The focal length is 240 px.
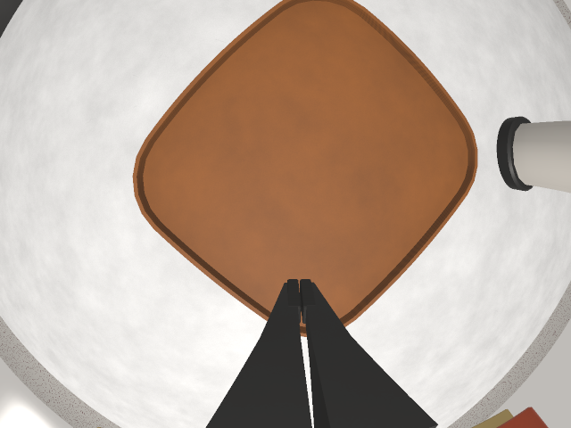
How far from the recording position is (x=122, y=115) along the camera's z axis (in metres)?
0.178

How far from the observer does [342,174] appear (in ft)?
0.639

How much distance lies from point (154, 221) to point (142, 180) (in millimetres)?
38

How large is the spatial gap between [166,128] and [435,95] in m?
0.246

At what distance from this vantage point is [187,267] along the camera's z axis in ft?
0.682

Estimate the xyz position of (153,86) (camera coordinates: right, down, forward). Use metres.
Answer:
(-0.118, -0.113, 0.175)

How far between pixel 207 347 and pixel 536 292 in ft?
1.720

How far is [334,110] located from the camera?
0.604ft

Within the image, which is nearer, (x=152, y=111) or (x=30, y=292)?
(x=152, y=111)

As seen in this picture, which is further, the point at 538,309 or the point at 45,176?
the point at 538,309

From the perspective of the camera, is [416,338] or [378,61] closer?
[378,61]

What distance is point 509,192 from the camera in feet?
0.686

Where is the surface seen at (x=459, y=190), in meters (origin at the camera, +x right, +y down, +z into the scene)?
(0.174, -0.024, 0.200)

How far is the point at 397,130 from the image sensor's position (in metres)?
0.189

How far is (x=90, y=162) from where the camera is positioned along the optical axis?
18.4 centimetres

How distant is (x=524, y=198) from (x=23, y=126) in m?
0.653

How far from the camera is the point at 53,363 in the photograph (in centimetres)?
23.7
